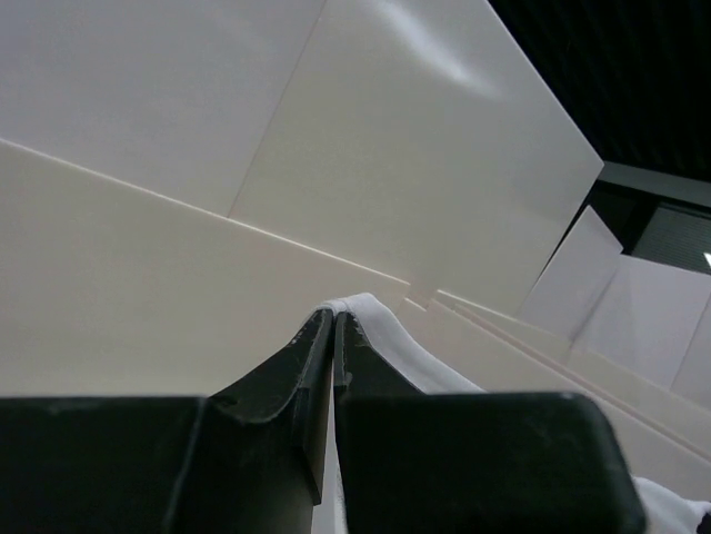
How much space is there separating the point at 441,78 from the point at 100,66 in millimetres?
660

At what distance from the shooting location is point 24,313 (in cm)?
62.9

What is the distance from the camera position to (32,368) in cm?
66.5

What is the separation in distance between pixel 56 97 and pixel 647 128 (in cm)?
410.3

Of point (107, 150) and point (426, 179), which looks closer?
point (107, 150)

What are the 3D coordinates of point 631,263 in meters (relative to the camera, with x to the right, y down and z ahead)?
(1.368, -0.048, 2.063)

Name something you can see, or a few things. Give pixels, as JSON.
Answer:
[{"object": "white hem", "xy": [372, 317]}]

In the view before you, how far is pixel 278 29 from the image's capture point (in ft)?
2.267

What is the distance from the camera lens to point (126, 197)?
65.0 cm

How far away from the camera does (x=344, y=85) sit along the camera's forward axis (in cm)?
80.3

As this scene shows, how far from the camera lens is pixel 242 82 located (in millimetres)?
690

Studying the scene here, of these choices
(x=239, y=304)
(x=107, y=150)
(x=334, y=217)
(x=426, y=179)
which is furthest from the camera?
(x=426, y=179)

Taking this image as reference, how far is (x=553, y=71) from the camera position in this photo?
328.1cm

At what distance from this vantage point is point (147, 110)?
626 mm

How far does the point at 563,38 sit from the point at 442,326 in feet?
9.300

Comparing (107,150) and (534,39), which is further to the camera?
(534,39)

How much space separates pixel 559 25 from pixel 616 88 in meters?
0.716

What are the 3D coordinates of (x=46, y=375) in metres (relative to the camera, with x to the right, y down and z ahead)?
(-0.478, 0.162, 0.680)
